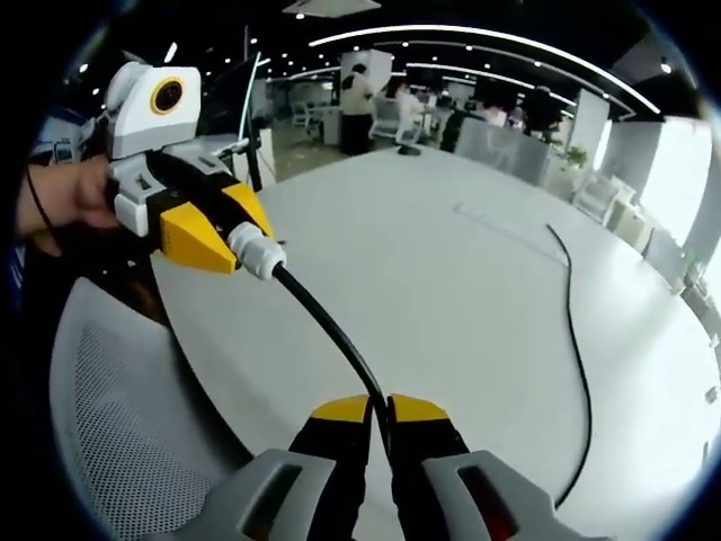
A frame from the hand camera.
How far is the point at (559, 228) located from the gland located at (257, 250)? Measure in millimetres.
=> 764 mm.
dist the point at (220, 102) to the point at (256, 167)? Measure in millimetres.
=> 271 mm.
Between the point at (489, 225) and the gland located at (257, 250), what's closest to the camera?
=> The gland located at (257, 250).
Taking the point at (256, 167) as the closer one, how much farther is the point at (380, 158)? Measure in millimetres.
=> 165 mm.
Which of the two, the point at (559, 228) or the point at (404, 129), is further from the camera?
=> The point at (404, 129).
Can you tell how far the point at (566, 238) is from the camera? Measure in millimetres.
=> 496 mm.
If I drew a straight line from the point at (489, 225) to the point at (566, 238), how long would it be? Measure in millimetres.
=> 280 mm.
